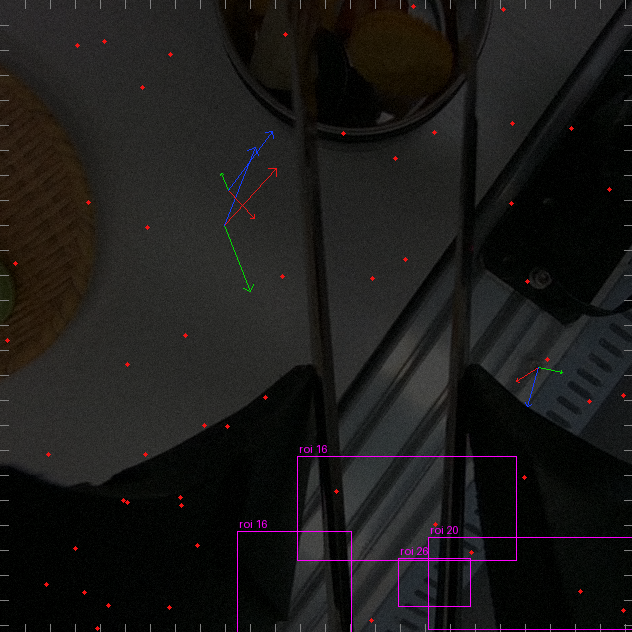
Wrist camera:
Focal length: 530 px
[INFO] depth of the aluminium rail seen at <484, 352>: 310 millimetres.
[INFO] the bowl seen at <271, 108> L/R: Left.
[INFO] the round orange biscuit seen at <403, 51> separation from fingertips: 157 millimetres.
